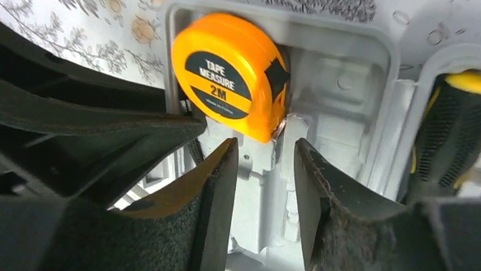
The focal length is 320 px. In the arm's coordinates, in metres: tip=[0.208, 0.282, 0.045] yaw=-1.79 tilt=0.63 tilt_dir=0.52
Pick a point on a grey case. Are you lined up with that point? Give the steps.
Grey case: pixel (346, 93)
Where the gripper would land if lowered straight down: (285, 125)
Gap right in the picture ≈ 0.028 m
Gap up in the picture ≈ 0.020 m
Picture right, in the arm's axes = (cos(yaw), sin(yaw)) = (cos(-1.79), sin(-1.79)) = (-0.217, -0.976)
Picture up, in the arm's axes = (-sin(yaw), cos(yaw)) = (0.976, -0.217)
Move = gap right × picture right + gap up × picture up = 0.028 × (-0.217, -0.976) + 0.020 × (0.976, -0.217) = (0.013, -0.032) m
Goal = tip + move = (0.208, 0.282) + (0.013, -0.032) = (0.221, 0.250) m
Distance to move = √(0.013² + (-0.032)²) = 0.035 m
Lined up (within 0.02 m)? 0.035 ≥ 0.02, so no
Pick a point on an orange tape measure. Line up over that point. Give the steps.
Orange tape measure: pixel (227, 77)
Where the gripper would land if lowered straight down: (285, 125)
Gap right in the picture ≈ -0.021 m
Gap up in the picture ≈ 0.029 m
Picture right, in the arm's axes = (cos(yaw), sin(yaw)) = (cos(-1.79), sin(-1.79)) = (-0.217, -0.976)
Picture up, in the arm's axes = (-sin(yaw), cos(yaw)) = (0.976, -0.217)
Move = gap right × picture right + gap up × picture up = -0.021 × (-0.217, -0.976) + 0.029 × (0.976, -0.217) = (0.033, 0.014) m
Goal = tip + move = (0.208, 0.282) + (0.033, 0.014) = (0.241, 0.296) m
Distance to move = √(0.033² + 0.014²) = 0.036 m
Already lined up (within 0.02 m)? 0.036 ≥ 0.02, so no
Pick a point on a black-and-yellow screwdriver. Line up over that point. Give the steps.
Black-and-yellow screwdriver: pixel (450, 118)
Where the gripper would land if lowered straight down: (285, 125)
Gap right in the picture ≈ 0.072 m
Gap up in the picture ≈ 0.023 m
Picture right, in the arm's axes = (cos(yaw), sin(yaw)) = (cos(-1.79), sin(-1.79)) = (-0.217, -0.976)
Picture up, in the arm's axes = (-sin(yaw), cos(yaw)) = (0.976, -0.217)
Move = gap right × picture right + gap up × picture up = 0.072 × (-0.217, -0.976) + 0.023 × (0.976, -0.217) = (0.007, -0.075) m
Goal = tip + move = (0.208, 0.282) + (0.007, -0.075) = (0.215, 0.207) m
Distance to move = √(0.007² + (-0.075)²) = 0.075 m
Already lined up (within 0.02 m)? 0.075 ≥ 0.02, so no
